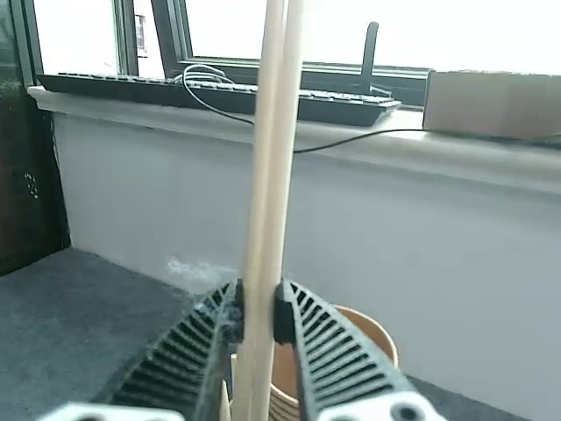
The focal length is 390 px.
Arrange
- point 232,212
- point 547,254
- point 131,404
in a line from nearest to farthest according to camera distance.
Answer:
point 131,404
point 547,254
point 232,212

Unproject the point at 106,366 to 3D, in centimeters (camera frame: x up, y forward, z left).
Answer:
(-17.9, 45.9, 21.0)

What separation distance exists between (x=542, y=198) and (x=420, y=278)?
0.447 ft

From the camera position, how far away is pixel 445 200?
378mm

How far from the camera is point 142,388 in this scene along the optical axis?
0.081m

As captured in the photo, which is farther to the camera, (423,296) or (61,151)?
(61,151)

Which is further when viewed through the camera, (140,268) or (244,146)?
(140,268)

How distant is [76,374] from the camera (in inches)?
17.45

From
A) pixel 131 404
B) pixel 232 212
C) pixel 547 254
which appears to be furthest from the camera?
pixel 232 212

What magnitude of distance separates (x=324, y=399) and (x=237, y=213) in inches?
17.43

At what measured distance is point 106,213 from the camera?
2.165 ft

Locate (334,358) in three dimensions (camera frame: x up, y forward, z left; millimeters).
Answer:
(-34, 91, -11)

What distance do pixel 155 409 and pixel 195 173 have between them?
474 mm

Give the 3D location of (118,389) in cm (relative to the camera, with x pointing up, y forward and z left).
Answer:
(-3.6, 8.0, 3.4)

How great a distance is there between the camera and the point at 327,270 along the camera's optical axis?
47.1 cm

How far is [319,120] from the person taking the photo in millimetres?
406

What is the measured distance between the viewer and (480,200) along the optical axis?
36.1 centimetres

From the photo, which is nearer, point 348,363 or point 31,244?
point 348,363

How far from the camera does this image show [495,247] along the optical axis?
368 millimetres

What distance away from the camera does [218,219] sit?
536mm

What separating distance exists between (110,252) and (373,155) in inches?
20.03

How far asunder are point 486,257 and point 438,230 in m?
0.049

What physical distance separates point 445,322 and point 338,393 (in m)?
0.377
